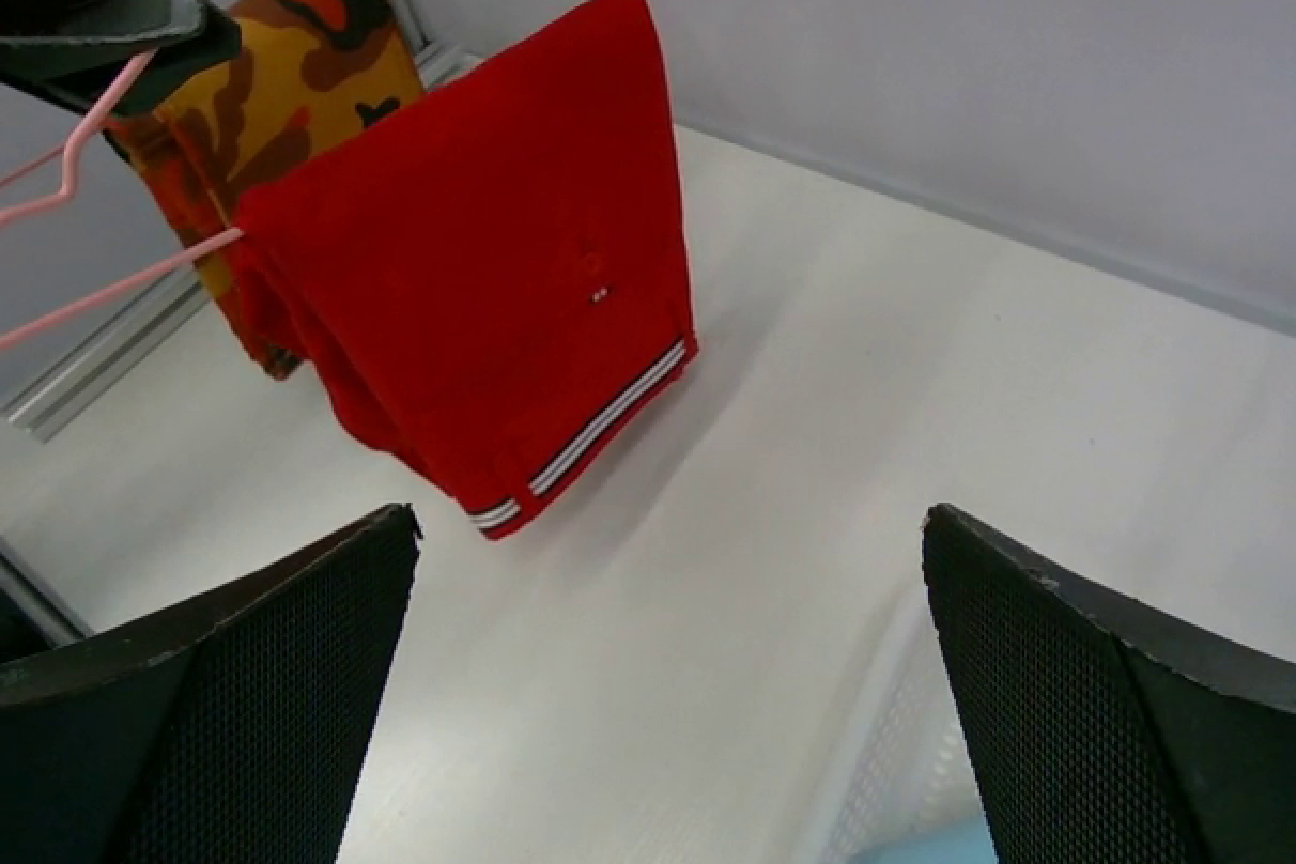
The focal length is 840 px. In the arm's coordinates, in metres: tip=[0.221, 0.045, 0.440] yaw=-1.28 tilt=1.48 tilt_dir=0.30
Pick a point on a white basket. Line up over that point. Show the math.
White basket: pixel (901, 779)
Going straight down, the gripper lands at: (765, 847)
Gap right in the picture ≈ 0.086 m
Gap up in the picture ≈ 0.036 m
Picture right, in the arm's axes = (cos(yaw), sin(yaw)) = (cos(-1.28), sin(-1.28)) = (0.287, -0.958)
Picture up, in the arm's axes = (-sin(yaw), cos(yaw)) = (0.958, 0.287)
Move = gap right · picture right + gap up · picture up = 0.086 · (0.287, -0.958) + 0.036 · (0.958, 0.287) = (0.059, -0.072) m
New position = tip + move = (0.221, 0.045) + (0.059, -0.072) = (0.280, -0.027) m
Length of the move = √(0.059² + (-0.072)²) = 0.093 m
Already lined up (within 0.02 m)? 0.093 ≥ 0.02, so no
